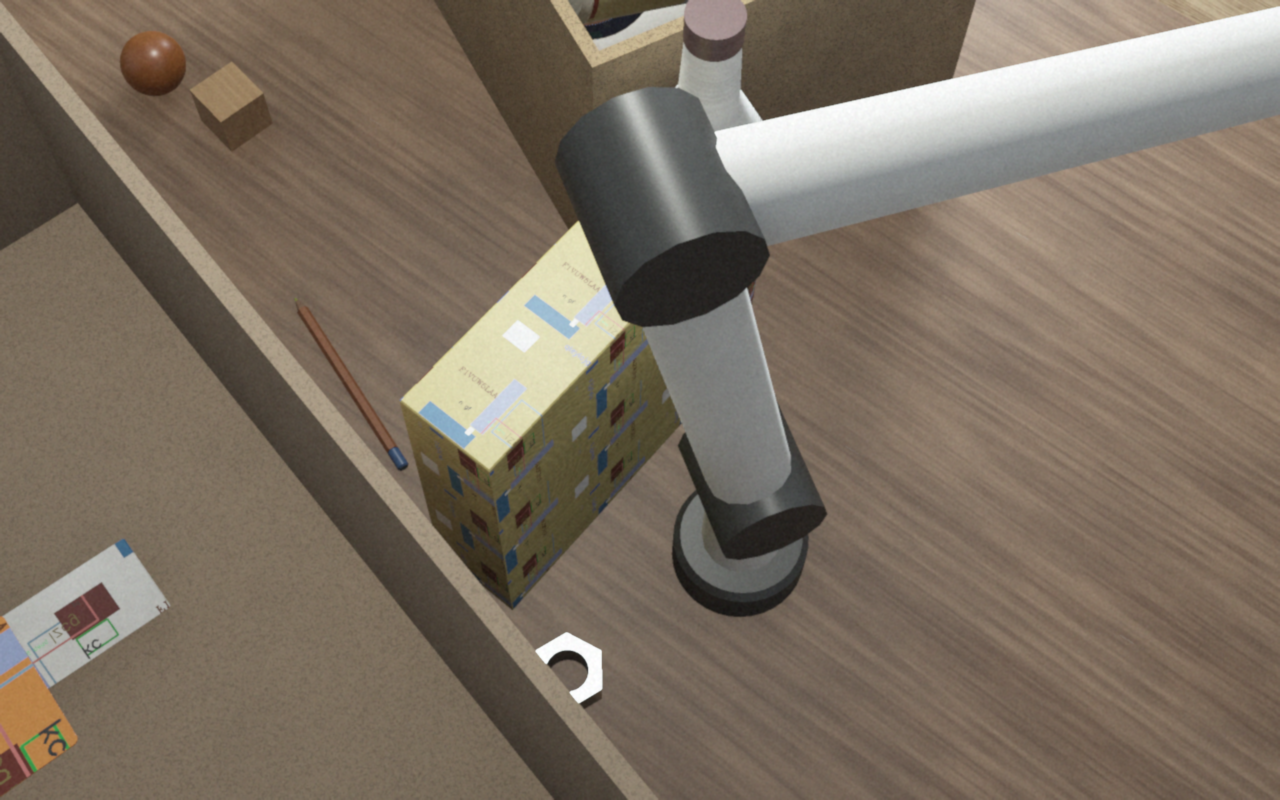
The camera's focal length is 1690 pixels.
Is the box at (x=536, y=421) nearer the camera than the cube at (x=231, y=106), or is it the reverse?

the box

Is the ball at (x=153, y=63) nearer the camera than the surface at (x=55, y=76), or is it the reverse?

the surface at (x=55, y=76)

Is the surface at (x=272, y=442) nearer the camera than the surface at (x=1058, y=51), or is it the reverse?

the surface at (x=272, y=442)

please estimate depth for the surface at (x=1113, y=168)
Use centimeters.

112.7 cm

